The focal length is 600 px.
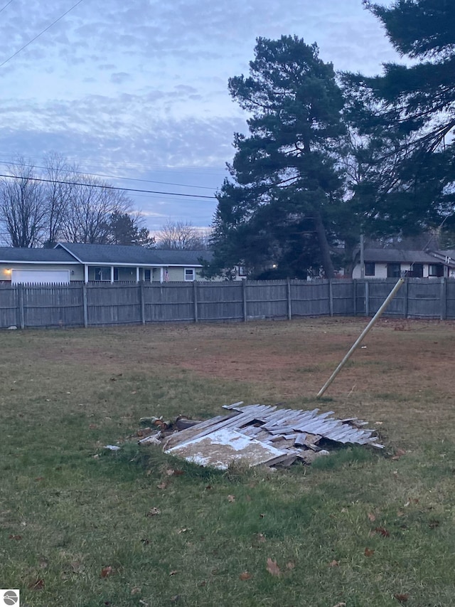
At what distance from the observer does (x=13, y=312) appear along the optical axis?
21.2 m

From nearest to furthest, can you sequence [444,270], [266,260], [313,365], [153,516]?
[153,516] → [313,365] → [266,260] → [444,270]

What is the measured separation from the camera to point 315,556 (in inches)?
149

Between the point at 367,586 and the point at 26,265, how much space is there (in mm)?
34434

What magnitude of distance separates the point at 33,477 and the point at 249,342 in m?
12.3

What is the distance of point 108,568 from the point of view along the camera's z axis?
365 cm

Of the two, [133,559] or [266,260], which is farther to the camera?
[266,260]

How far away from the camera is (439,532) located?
4125 millimetres

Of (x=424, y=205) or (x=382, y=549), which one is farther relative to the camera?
(x=424, y=205)

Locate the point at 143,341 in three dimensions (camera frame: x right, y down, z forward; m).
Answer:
(-2.50, 1.15, 17.94)

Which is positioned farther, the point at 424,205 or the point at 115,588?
the point at 424,205

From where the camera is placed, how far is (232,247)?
1188 inches

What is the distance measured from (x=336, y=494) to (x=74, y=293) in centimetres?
1870

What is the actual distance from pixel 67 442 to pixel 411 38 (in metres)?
12.4

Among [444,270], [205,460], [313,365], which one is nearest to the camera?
[205,460]

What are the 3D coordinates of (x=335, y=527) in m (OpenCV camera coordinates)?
(0.76, 1.58, 4.23)

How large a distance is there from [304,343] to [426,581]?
13771 millimetres

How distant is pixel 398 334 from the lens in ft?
63.2

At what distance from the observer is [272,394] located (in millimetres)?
9406

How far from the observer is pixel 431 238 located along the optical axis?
62.3 ft

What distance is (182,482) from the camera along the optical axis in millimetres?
5332

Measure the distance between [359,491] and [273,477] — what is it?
79cm

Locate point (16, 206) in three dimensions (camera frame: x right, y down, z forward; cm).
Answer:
(-1663, -763, 4722)
